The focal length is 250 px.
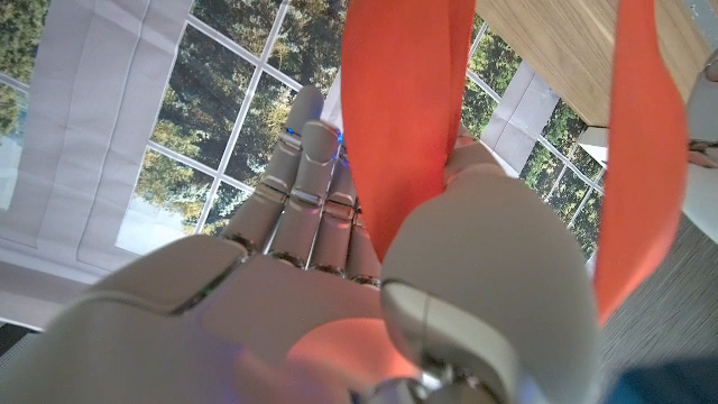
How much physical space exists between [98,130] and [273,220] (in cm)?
51.7

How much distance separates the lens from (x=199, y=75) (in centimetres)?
41.1

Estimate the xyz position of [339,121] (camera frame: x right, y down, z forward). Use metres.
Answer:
(-0.046, -0.157, 0.476)

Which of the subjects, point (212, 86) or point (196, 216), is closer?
point (212, 86)

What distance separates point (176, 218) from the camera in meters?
0.474

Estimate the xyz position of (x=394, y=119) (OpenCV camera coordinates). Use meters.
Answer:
(0.011, -0.030, 0.089)

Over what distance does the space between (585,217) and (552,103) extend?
33.7 cm

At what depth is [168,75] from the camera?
404mm

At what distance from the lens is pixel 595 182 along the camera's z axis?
69.8cm

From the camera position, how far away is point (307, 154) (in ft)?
0.372

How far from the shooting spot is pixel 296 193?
10.9 cm

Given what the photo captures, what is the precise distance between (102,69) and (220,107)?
166mm

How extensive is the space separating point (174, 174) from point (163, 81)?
5.60 inches

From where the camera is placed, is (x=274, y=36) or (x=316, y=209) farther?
(x=274, y=36)

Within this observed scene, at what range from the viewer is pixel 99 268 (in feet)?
1.549

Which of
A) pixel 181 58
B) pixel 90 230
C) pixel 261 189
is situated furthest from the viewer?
pixel 90 230

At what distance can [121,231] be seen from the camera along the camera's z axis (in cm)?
46.2

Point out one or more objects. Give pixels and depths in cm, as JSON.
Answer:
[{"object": "ribbon", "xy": [405, 112], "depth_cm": 8.6}]
